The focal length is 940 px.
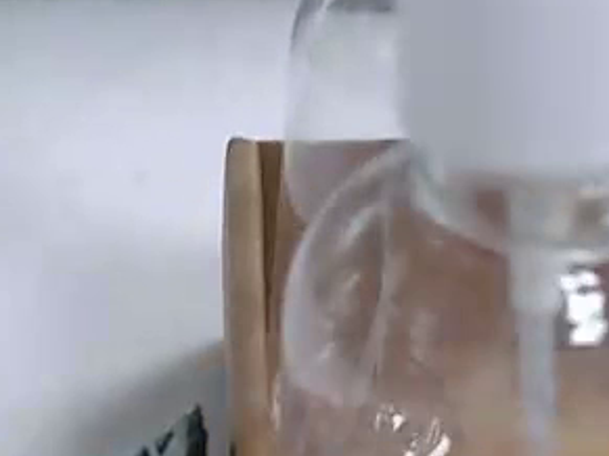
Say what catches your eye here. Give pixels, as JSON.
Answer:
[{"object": "clear bottle", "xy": [486, 377]}]

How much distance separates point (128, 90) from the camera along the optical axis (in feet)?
0.924

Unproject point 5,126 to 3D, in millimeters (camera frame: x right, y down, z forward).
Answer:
(-84, -28, 264)

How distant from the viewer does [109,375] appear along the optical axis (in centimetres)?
20.0

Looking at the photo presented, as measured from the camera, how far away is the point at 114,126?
26.8 cm

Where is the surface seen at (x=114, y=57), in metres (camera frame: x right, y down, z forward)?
(-0.059, -0.053, 0.295)

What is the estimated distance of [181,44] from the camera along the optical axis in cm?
30.3

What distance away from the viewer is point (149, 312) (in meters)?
0.214

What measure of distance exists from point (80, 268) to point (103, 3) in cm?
12.9

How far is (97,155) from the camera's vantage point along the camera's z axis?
0.257 meters

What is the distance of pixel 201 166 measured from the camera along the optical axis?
25.8cm

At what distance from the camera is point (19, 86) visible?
0.279 metres
